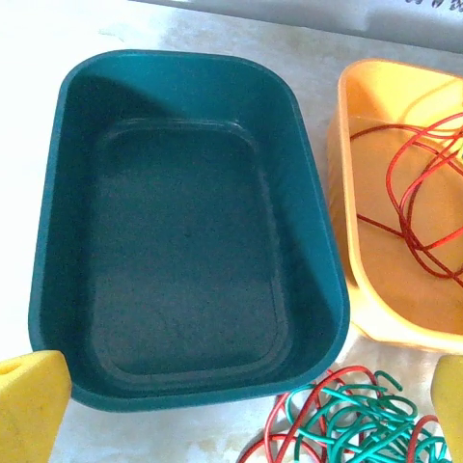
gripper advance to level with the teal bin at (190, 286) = 15.2 cm.
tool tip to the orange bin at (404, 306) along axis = 16.5 cm.
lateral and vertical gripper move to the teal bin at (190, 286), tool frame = 4.1 cm left, 7.6 cm down.
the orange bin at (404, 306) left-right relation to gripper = Right.
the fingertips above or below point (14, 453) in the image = Above.
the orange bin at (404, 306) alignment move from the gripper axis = 11.7 cm right, 10.2 cm down.
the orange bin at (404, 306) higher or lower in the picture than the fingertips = Higher.
